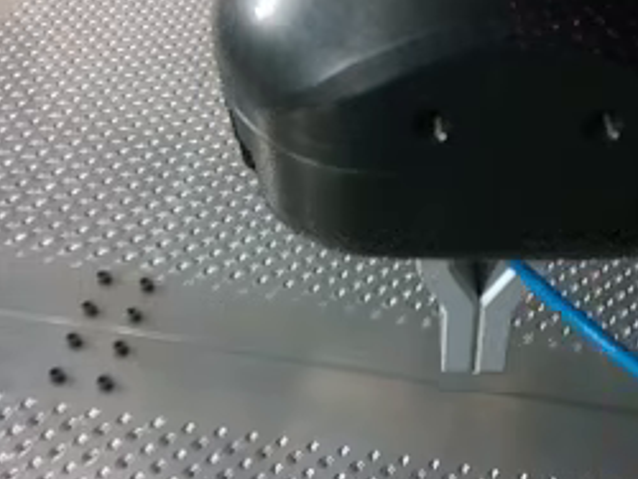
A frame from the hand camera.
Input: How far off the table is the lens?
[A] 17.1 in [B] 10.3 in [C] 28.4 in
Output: A
